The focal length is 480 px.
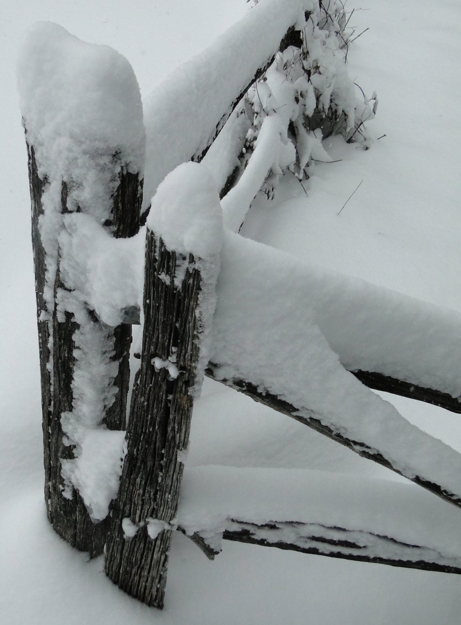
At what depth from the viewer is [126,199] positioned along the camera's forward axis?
0.97m

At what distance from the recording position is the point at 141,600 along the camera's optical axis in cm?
131

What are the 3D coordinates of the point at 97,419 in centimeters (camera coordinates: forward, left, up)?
(119, 33, -27)

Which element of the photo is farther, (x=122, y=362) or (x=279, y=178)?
(x=279, y=178)

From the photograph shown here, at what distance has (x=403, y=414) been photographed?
2145 mm

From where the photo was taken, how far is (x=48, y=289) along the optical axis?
1065 millimetres

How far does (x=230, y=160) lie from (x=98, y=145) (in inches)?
98.5

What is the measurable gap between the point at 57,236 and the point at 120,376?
388mm

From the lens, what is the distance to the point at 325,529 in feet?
3.94

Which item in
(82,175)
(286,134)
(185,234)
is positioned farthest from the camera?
(286,134)

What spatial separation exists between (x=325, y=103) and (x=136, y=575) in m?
3.35

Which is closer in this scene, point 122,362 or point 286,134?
point 122,362

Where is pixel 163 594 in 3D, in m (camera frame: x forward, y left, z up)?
(1.32, 0.19, -0.78)

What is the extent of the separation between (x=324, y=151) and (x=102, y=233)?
3.02m

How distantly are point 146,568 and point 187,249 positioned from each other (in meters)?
0.92

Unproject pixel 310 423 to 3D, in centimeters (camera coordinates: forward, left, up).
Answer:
(99, -17, -23)

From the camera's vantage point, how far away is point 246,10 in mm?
5371

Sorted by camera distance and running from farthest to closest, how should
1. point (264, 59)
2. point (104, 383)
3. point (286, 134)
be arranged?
1. point (286, 134)
2. point (264, 59)
3. point (104, 383)

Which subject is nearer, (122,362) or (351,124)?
(122,362)

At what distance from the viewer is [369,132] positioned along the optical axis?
3941mm

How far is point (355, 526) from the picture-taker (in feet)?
3.94

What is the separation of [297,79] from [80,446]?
3.24 meters

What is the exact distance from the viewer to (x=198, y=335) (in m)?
0.86
